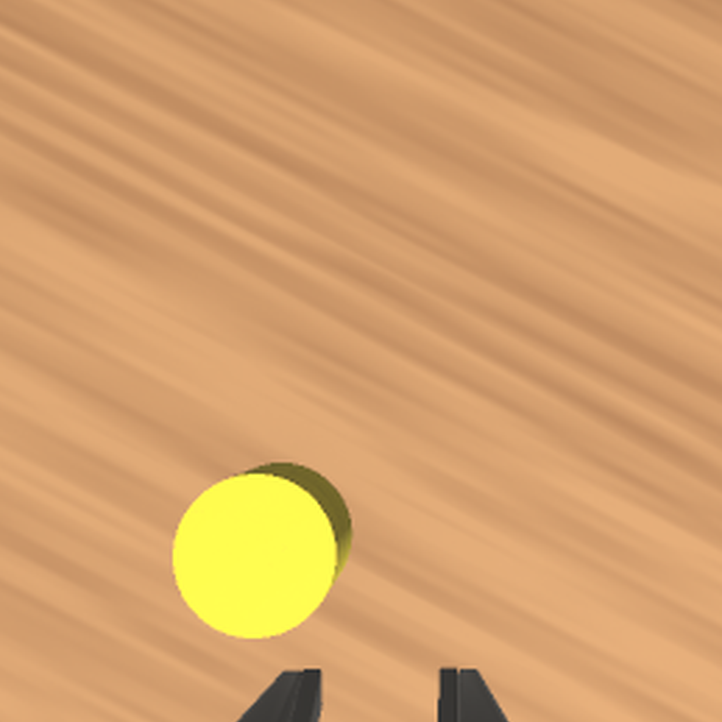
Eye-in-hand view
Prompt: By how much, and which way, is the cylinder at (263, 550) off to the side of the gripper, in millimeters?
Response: 17 mm to the left.

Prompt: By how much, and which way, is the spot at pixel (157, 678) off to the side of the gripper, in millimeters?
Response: 36 mm to the left.

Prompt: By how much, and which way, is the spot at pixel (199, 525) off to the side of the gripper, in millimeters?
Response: 25 mm to the left.

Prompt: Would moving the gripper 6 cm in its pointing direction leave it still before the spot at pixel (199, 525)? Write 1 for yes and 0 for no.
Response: 0

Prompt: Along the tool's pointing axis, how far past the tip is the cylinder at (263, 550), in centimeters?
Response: ~2.3 cm.

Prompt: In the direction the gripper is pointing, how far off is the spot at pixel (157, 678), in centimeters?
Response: ~3.5 cm.

